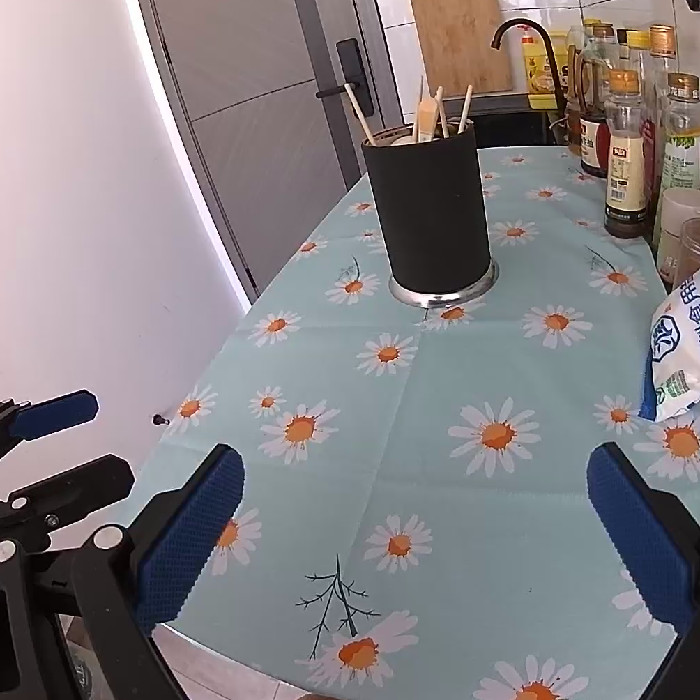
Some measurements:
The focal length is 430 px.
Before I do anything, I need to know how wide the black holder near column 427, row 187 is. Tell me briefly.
Around 10 cm across.

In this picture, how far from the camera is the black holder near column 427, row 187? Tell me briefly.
Approximately 36 cm.

